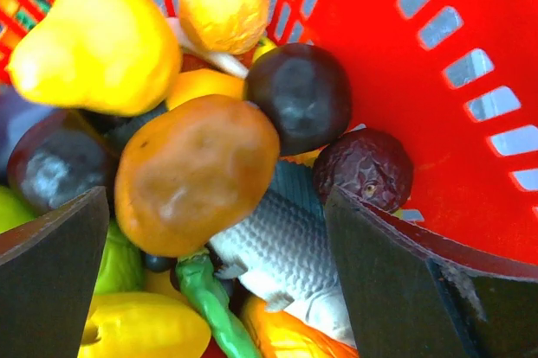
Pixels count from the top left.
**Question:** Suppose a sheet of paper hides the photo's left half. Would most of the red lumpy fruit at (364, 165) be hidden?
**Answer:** no

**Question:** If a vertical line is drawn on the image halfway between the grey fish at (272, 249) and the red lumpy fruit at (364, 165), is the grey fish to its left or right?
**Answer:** left

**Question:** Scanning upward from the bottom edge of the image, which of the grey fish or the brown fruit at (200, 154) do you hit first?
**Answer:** the grey fish

